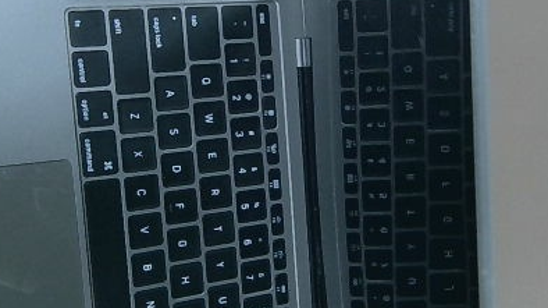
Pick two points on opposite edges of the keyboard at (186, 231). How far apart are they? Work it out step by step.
Actual size: about 10.5 cm
Opposite edges: (88, 238), (283, 225)
Apparent size = sqrt((283 - 88)^2 + (238 - 225)^2) = 195 px
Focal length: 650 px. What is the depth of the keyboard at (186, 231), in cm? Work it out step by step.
Depth = focal length * actual size / apparent size = 650 * 10.5 / 195 = 35.0 cm
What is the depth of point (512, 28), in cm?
40.5
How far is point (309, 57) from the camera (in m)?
0.362
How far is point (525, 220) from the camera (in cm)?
41.7
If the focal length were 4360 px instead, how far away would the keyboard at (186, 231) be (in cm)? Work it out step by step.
Depth = focal length * actual size / apparent size = 4360 * 10.5 / 195 = 234.8 cm
